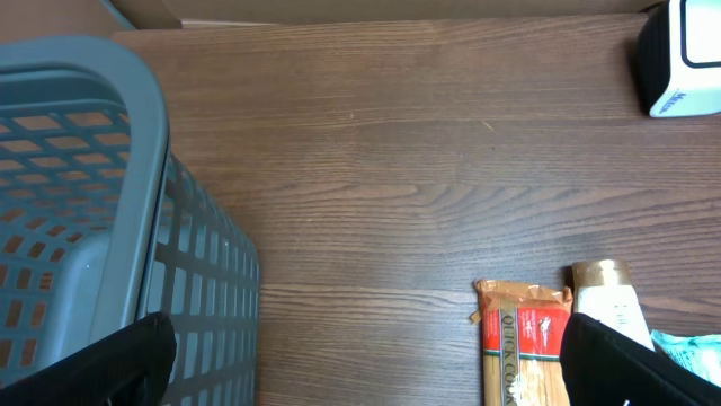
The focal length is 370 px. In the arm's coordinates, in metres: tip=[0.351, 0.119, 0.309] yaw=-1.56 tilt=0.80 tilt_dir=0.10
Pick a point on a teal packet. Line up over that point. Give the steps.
Teal packet: at (694, 351)
Spot straight below the gripper: (385, 335)
Offset right in the image: about 0.284 m
Offset up in the image: about -0.011 m
Image right, in the arm's axes = (cos(yaw), sin(yaw)) = (cos(-1.56), sin(-1.56)) = (0.011, -1.000)
Image up, in the arm's axes = (-sin(yaw), cos(yaw)) = (1.000, 0.011)
Move = offset right * image right + offset up * image up = 0.284 * (0.011, -1.000) + (-0.011) * (1.000, 0.011) = (-0.008, -0.284) m
New position = tip + move = (0.351, 0.119) + (-0.008, -0.284) = (0.343, -0.165) m
Distance to move = sqrt((-0.008)^2 + (-0.284)^2) = 0.284 m
Lined up to begin with (within 0.02 m)? 0.284 >= 0.02, so no
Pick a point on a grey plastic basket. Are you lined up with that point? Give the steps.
Grey plastic basket: at (124, 246)
Spot straight below the gripper: (385, 335)
Offset right in the image: about -0.100 m
Offset up in the image: about 0.032 m
Image right, in the arm's axes = (cos(yaw), sin(yaw)) = (cos(-1.56), sin(-1.56)) = (0.011, -1.000)
Image up, in the arm's axes = (-sin(yaw), cos(yaw)) = (1.000, 0.011)
Move = offset right * image right + offset up * image up = -0.100 * (0.011, -1.000) + 0.032 * (1.000, 0.011) = (0.031, 0.100) m
New position = tip + move = (0.351, 0.119) + (0.031, 0.100) = (0.382, 0.219) m
Distance to move = sqrt(0.031^2 + 0.100^2) = 0.105 m
Lined up (within 0.02 m)? 0.105 >= 0.02, so no
